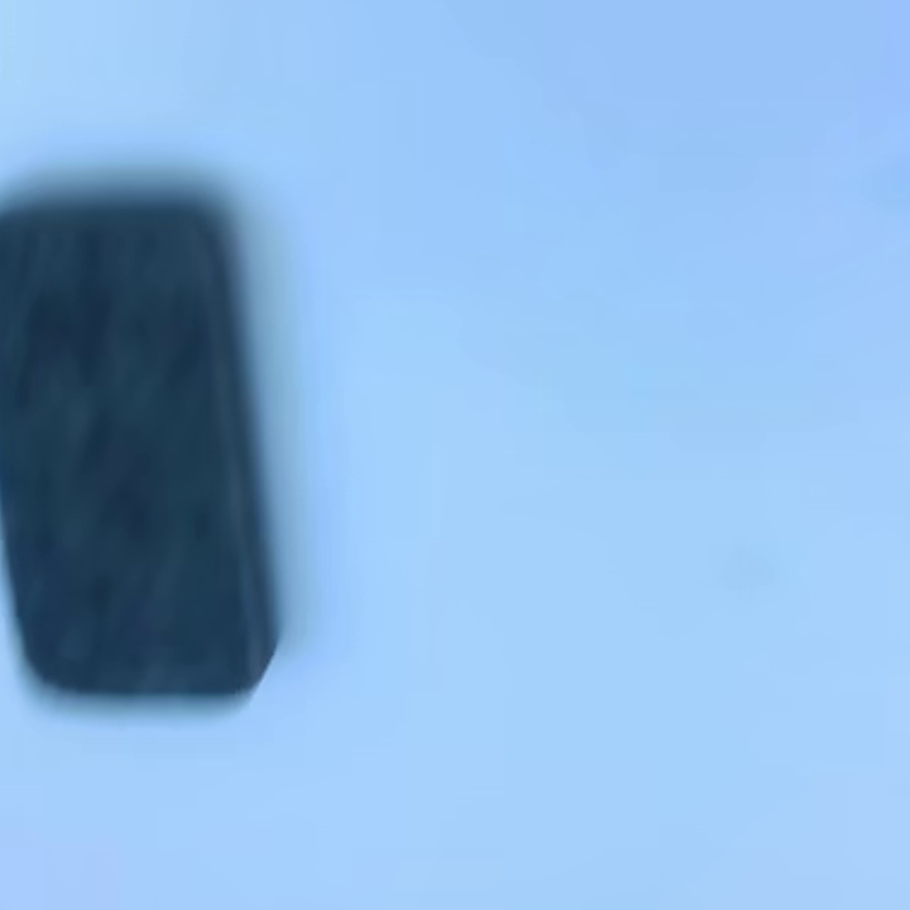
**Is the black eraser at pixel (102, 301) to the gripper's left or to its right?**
Left.

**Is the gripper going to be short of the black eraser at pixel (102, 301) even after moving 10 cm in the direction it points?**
Yes.

